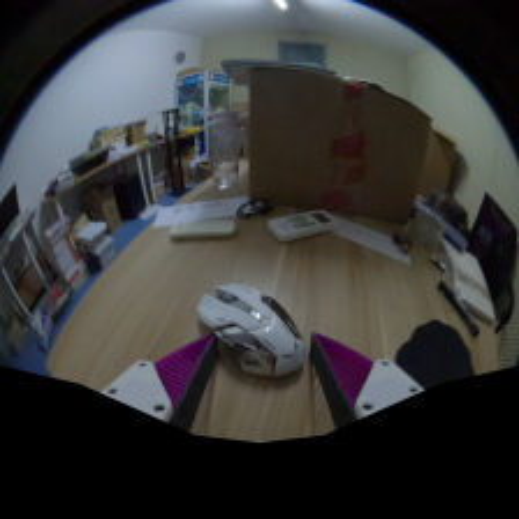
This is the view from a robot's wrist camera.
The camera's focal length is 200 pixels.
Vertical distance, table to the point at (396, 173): 127 mm.
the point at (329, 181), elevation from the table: 74 mm.
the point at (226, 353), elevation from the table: 0 mm.
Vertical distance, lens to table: 196 mm.
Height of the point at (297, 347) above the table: 29 mm.
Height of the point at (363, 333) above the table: 0 mm.
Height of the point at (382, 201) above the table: 49 mm.
